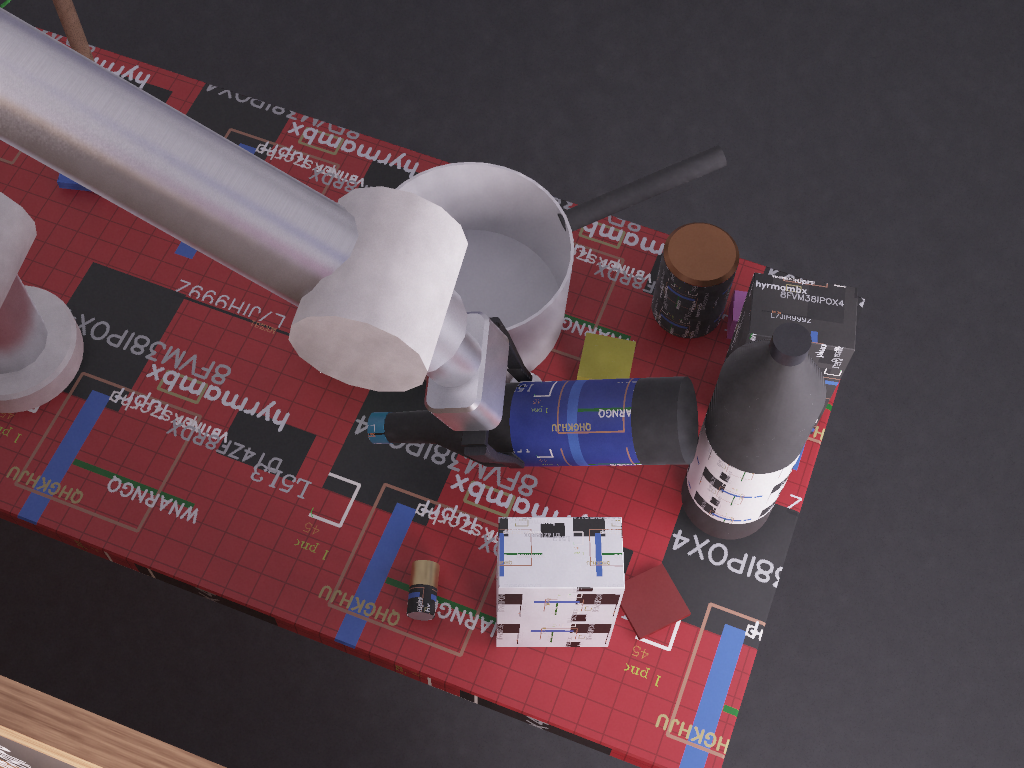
How far from the camera would you say the battery @ (423, 590) is? No need to be exact.
Around 1.2 m
Distance of the can @ (694, 279) relative to the battery @ (423, 590)? No need to be exact.
Around 0.4 m
Is the bottle @ (753, 433) at a shallower depth than the can @ (694, 279)?
Yes
In this picture, how far from the camera is the spot at (768, 366)? No need to be exact.
Around 1.1 m
